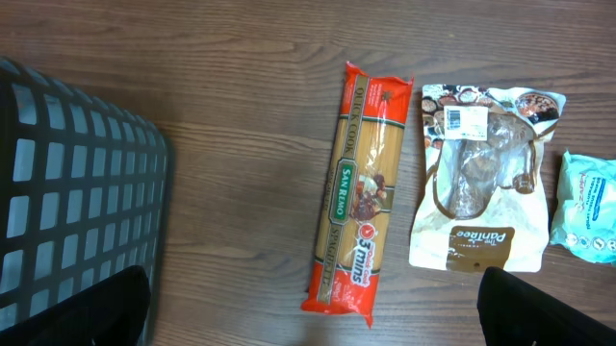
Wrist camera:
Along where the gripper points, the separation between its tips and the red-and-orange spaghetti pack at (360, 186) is 10.0 in.
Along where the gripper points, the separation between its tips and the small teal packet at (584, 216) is 9.0 in.
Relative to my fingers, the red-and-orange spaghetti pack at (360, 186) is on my right.
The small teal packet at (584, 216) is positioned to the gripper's right.
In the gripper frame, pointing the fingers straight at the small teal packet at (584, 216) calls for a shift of 12.4 in right and 5.1 in down.
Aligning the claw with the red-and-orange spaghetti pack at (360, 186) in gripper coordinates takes 2.3 in right and 4.1 in down.
